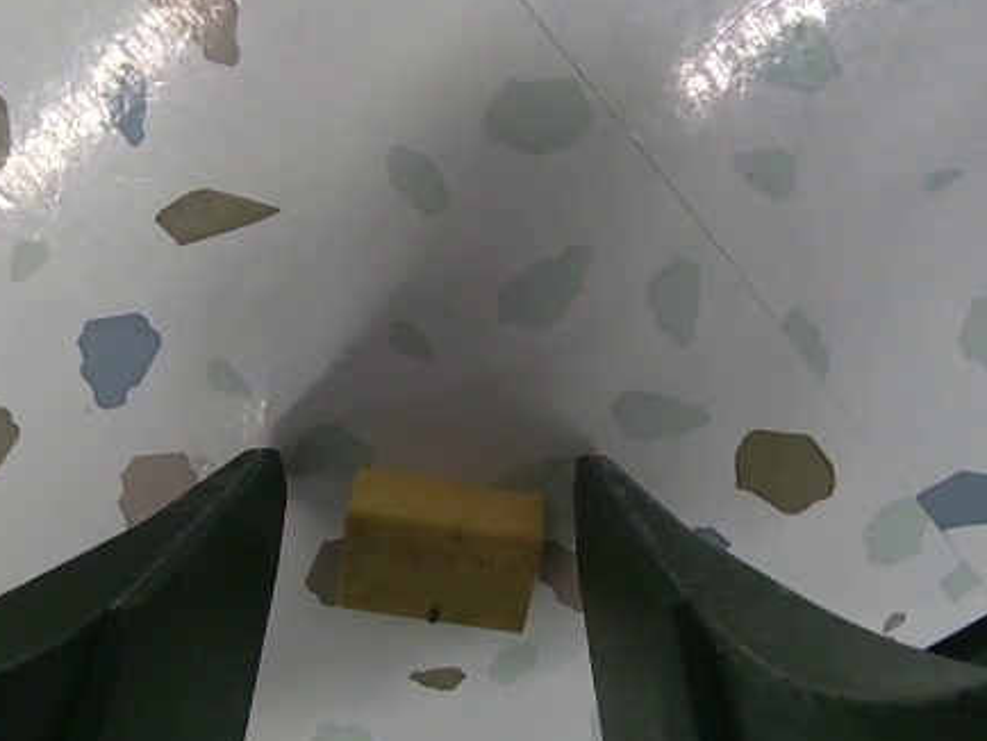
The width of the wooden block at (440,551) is 0.031 metres.
